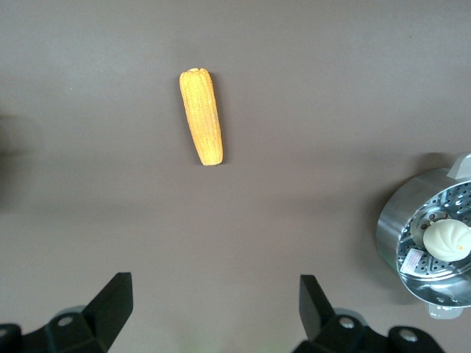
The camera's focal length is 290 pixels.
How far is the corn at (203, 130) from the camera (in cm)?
45.3
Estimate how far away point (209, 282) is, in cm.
58.2
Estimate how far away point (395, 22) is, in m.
0.445
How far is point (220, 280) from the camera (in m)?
0.581
